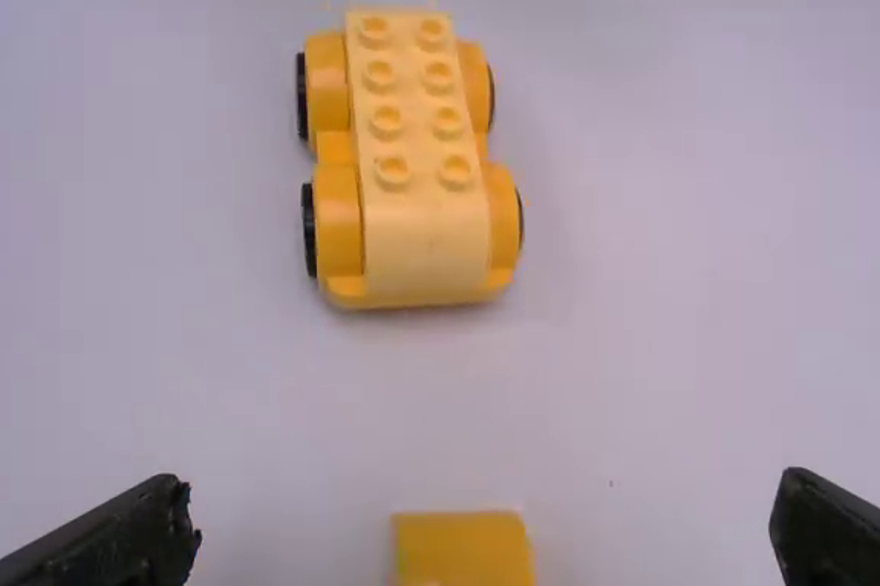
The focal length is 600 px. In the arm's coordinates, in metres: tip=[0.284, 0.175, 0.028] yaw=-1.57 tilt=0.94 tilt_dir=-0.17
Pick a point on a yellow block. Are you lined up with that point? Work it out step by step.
Yellow block: at (464, 569)
Spot straight below the gripper: (435, 532)
Gap right in the image ≈ 0.006 m
Gap up in the image ≈ -0.008 m
Image right, in the arm's axes = (cos(yaw), sin(yaw)) = (cos(-1.57), sin(-1.57)) = (0.001, -1.000)
Image up, in the arm's axes = (-sin(yaw), cos(yaw)) = (1.000, 0.001)
Move = gap right × image right + gap up × image up = 0.006 × (0.001, -1.000) + (-0.008) × (1.000, 0.001) = (-0.008, -0.006) m
Goal = tip + move = (0.284, 0.175) + (-0.008, -0.006) = (0.276, 0.169) m
Distance to move = √((-0.008)² + (-0.006)²) = 0.010 m
Lined up (within 0.02 m)? 0.010 < 0.02, so yes
